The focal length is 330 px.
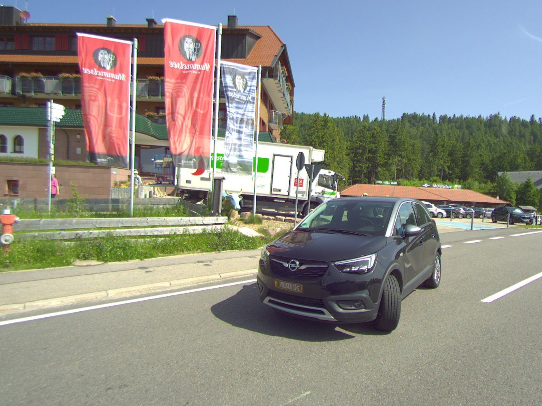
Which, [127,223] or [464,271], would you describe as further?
[127,223]

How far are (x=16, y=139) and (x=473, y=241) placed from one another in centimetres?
3299

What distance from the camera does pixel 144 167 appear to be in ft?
91.6

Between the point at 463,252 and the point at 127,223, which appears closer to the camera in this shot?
the point at 127,223

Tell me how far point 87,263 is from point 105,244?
51 cm

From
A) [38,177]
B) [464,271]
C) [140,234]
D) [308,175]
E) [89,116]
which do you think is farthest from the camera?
[38,177]

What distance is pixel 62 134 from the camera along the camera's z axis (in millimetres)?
24382

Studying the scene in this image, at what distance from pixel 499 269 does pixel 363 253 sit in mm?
5878

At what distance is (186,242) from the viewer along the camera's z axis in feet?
28.5

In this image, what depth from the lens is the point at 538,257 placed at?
8.98 m

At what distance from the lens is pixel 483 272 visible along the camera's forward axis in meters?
6.98

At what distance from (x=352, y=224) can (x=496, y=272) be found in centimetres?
391

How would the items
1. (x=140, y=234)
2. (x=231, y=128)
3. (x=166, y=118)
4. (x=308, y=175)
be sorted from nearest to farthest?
(x=140, y=234) → (x=166, y=118) → (x=231, y=128) → (x=308, y=175)

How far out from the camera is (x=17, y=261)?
6513 millimetres

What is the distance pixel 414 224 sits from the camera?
5186 mm

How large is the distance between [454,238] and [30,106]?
27.9m

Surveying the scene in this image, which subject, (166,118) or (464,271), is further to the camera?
(166,118)

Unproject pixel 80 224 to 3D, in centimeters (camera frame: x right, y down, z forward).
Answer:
(-419, 45, 765)

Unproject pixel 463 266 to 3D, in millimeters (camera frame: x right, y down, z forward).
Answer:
(4606, 1461, 7660)

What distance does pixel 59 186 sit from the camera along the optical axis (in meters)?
17.2

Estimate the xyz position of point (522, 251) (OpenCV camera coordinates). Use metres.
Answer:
(8.02, 1.49, 10.11)

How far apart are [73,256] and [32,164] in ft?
57.8

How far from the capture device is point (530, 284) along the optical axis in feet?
19.7
